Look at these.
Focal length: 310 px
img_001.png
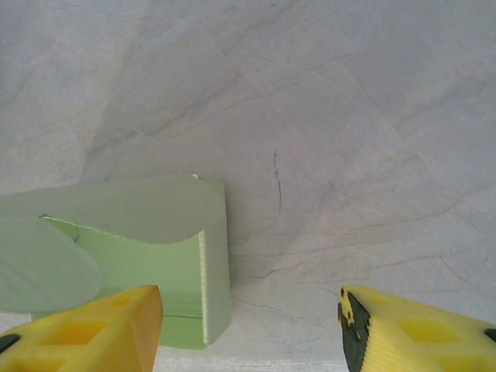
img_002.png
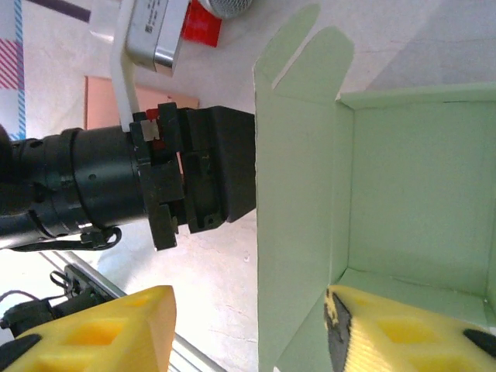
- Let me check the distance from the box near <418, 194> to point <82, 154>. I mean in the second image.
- 23.2 centimetres
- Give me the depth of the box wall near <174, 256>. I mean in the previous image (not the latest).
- 24.1 centimetres
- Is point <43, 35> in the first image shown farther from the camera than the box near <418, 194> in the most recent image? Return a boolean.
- true
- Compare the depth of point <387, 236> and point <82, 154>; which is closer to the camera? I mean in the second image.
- point <82, 154>
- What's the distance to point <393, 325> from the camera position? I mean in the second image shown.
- 7.0 centimetres
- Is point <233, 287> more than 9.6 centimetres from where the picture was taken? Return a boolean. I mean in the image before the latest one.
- true
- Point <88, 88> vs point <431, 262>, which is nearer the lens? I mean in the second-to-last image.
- point <431, 262>
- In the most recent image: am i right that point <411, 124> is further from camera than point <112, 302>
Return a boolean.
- true
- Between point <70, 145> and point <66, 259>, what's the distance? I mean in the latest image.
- 51.4 centimetres
